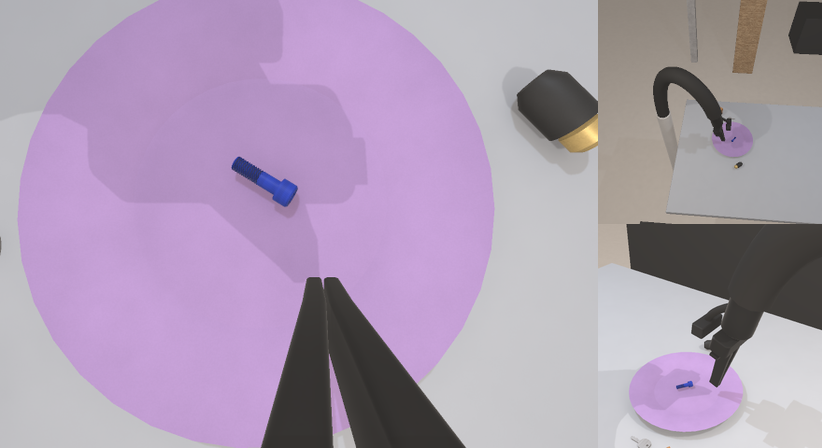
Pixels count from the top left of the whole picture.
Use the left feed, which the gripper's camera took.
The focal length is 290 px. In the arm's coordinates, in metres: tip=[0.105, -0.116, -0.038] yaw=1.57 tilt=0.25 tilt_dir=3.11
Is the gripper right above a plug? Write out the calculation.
Plug: at (560, 110)
Going straight down, the gripper lands at: (317, 292)
Offset right in the image ≈ 0.118 m
Offset up in the image ≈ 0.089 m
Image right, in the arm's axes = (cos(yaw), sin(yaw)) = (cos(1.57), sin(1.57)) = (0.001, 1.000)
Image up, in the arm's axes = (-sin(yaw), cos(yaw)) = (-1.000, 0.001)
Move = offset right · image right + offset up · image up = 0.118 · (0.001, 1.000) + 0.089 · (-1.000, 0.001) = (-0.089, 0.118) m
Goal = tip + move = (0.105, -0.116) + (-0.089, 0.118) = (0.016, 0.002) m
Length of the move = √((-0.089)² + 0.118²) = 0.148 m
Lined up (within 0.02 m)? 0.148 ≥ 0.02, so no
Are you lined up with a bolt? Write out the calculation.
Bolt: at (266, 181)
Going straight down, the gripper lands at: (317, 292)
Offset right in the image ≈ -0.025 m
Offset up in the image ≈ 0.054 m
Image right, in the arm's axes = (cos(yaw), sin(yaw)) = (cos(1.57), sin(1.57)) = (0.001, 1.000)
Image up, in the arm's axes = (-sin(yaw), cos(yaw)) = (-1.000, 0.001)
Move = offset right · image right + offset up · image up = -0.025 · (0.001, 1.000) + 0.054 · (-1.000, 0.001) = (-0.054, -0.025) m
Goal = tip + move = (0.105, -0.116) + (-0.054, -0.025) = (0.051, -0.141) m
Length of the move = √((-0.054)² + (-0.025)²) = 0.060 m
Lined up (within 0.02 m)? 0.060 ≥ 0.02, so no
